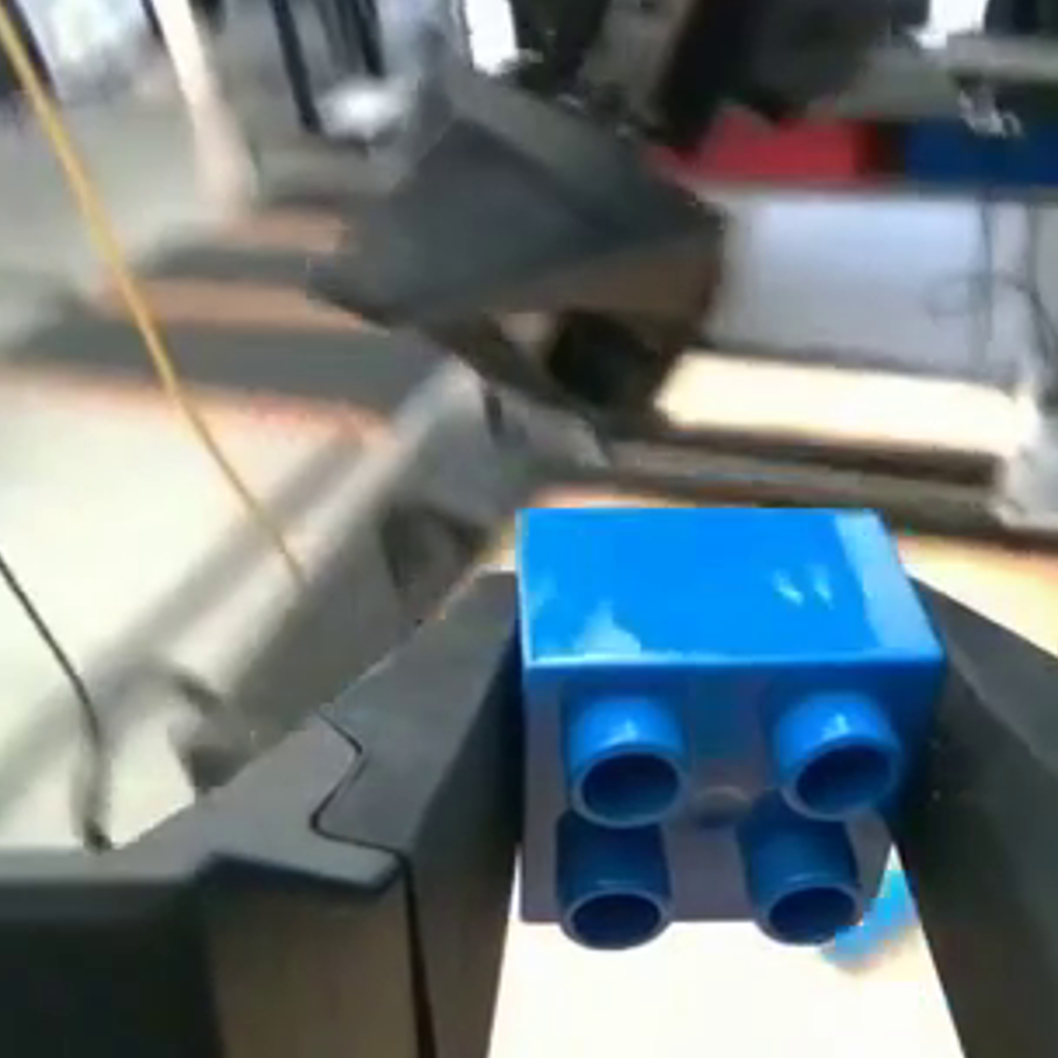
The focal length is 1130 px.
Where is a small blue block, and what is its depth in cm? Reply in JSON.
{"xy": [725, 697], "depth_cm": 8.6}
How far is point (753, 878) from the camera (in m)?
0.09
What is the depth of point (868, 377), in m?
0.81
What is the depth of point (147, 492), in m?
2.42
